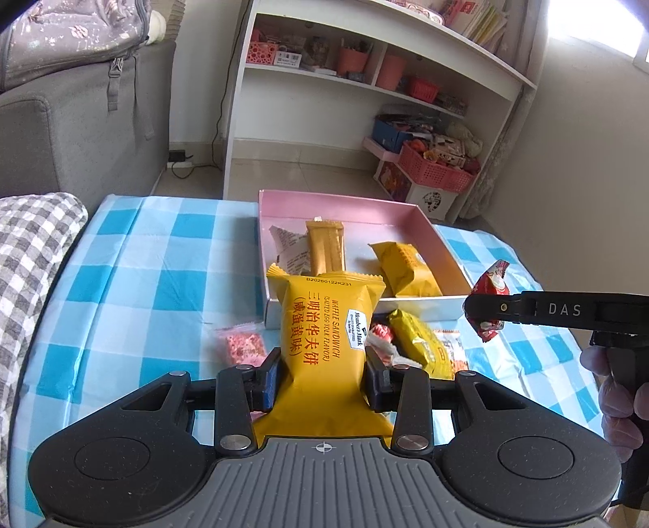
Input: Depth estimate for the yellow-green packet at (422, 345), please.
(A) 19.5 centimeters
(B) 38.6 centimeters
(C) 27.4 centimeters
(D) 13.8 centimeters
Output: (C)
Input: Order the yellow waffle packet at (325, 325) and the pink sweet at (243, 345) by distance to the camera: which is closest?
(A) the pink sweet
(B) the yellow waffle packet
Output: (B)
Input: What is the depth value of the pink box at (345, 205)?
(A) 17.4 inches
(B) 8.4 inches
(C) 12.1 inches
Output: (A)
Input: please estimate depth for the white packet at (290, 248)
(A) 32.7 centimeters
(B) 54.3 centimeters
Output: (A)
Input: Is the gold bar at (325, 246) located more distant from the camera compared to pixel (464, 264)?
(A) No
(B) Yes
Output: (A)
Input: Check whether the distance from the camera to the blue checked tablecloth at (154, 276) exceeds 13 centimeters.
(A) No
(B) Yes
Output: (B)
